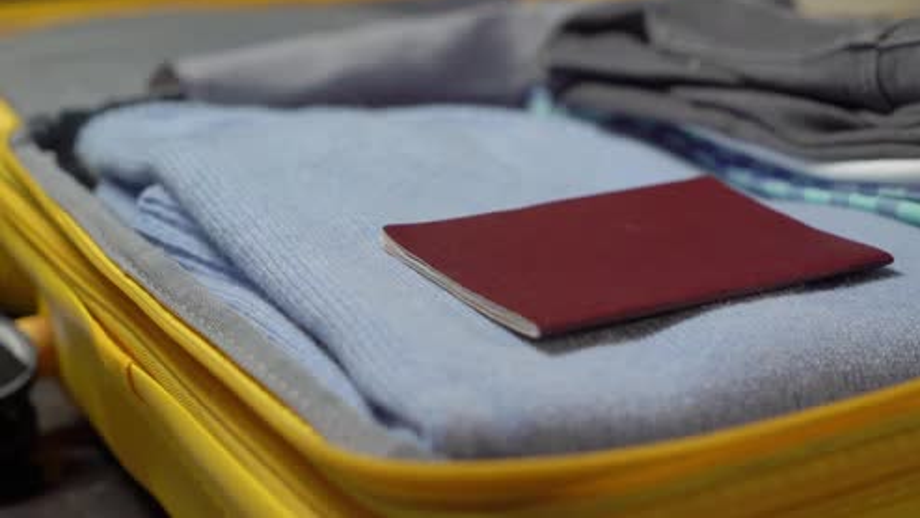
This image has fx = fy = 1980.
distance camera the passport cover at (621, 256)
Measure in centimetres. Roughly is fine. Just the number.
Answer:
58
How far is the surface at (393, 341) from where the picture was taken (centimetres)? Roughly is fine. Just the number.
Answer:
54
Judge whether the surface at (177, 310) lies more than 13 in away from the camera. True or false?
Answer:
True
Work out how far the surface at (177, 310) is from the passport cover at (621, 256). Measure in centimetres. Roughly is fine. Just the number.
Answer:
13
